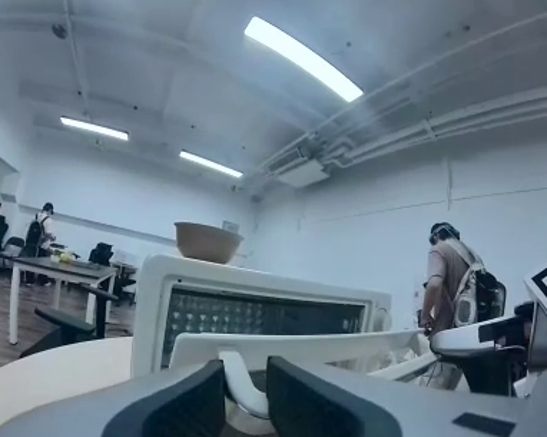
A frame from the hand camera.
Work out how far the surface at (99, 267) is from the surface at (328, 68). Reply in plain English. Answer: The actual distance between the surface at (99, 267) and the surface at (328, 68) is close to 2.94 meters.
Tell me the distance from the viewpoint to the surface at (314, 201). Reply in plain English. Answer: From the viewpoint of this photo, the surface at (314, 201) is 4.05 meters away.
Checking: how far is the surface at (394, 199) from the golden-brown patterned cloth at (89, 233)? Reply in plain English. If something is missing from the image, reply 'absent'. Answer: absent
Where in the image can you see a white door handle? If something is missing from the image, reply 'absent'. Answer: (247, 400)
